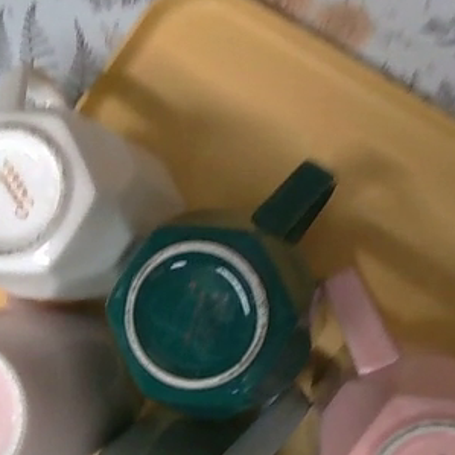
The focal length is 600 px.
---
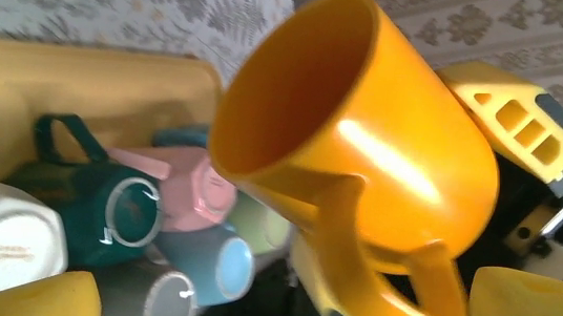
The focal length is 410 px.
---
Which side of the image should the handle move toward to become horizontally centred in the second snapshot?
right
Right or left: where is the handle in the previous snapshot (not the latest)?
right
